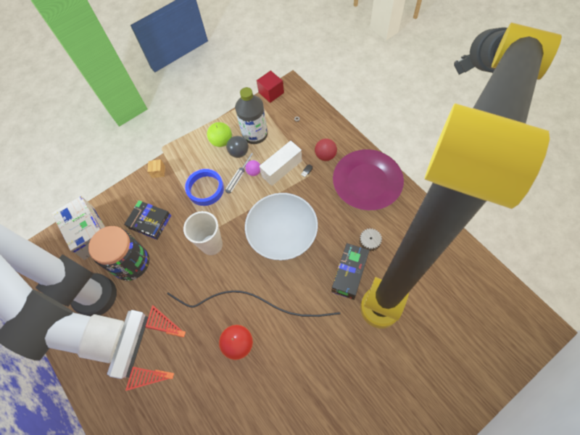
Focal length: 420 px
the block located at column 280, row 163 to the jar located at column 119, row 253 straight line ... 41.9 centimetres
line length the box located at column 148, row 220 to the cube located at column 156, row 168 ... 14.0 centimetres
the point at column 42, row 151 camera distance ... 231.1 centimetres
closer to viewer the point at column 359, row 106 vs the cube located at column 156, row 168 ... the cube located at column 156, row 168
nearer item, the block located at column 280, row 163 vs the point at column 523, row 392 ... the point at column 523, row 392
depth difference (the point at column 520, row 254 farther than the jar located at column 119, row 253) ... 105.7 centimetres
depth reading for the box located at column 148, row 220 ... 100.4 centimetres
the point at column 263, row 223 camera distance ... 100.2 centimetres
